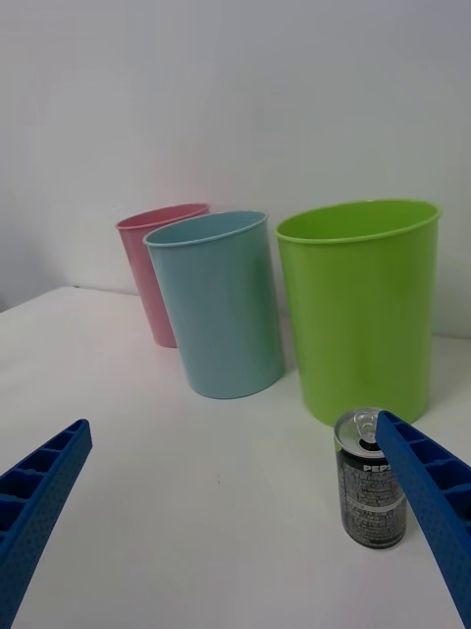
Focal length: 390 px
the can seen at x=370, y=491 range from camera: 27.7 cm
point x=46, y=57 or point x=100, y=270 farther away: Point x=100, y=270
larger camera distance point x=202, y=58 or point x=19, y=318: Point x=19, y=318
